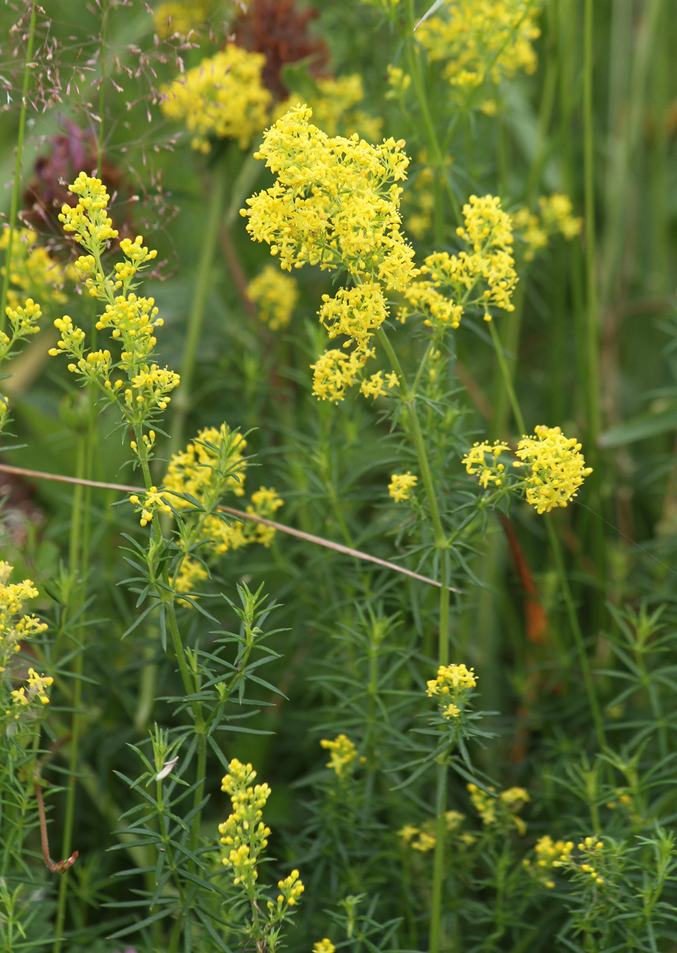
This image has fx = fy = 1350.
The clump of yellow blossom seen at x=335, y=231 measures 37 mm across.
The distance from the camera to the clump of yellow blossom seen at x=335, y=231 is 340 mm.
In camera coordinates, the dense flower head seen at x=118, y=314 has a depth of 335 mm.
